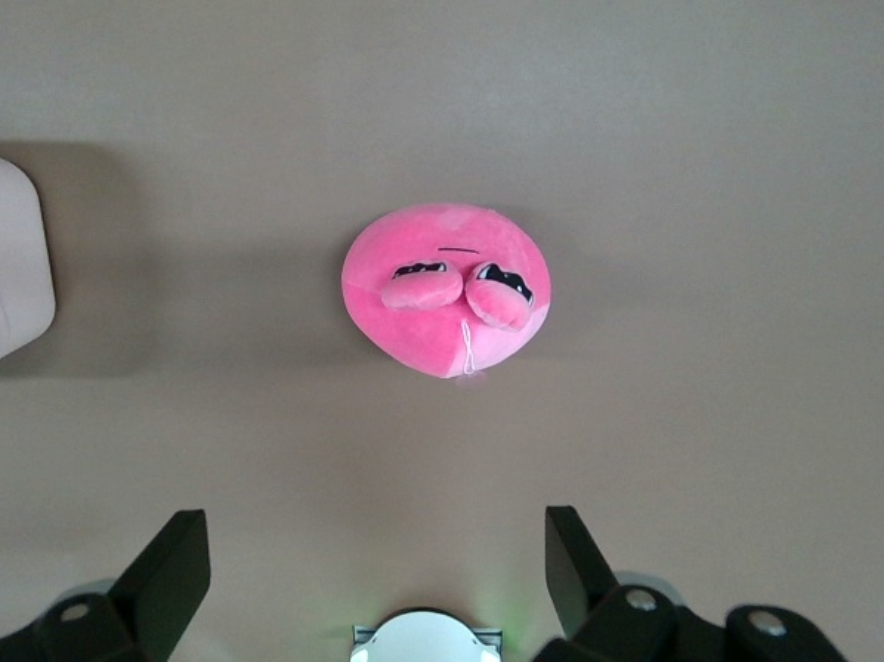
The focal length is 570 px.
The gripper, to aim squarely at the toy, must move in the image up.
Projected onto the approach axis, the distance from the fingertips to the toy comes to 10 inches.
